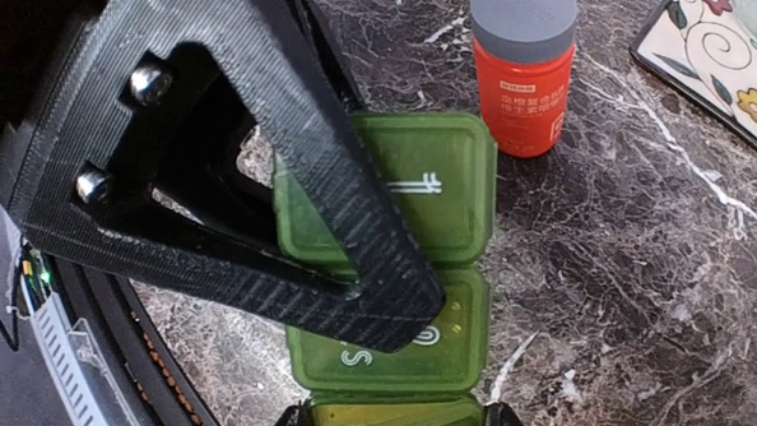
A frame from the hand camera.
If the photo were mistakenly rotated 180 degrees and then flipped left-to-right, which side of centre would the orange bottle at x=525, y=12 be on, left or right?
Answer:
Right.
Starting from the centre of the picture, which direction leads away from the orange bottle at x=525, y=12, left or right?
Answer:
Left.
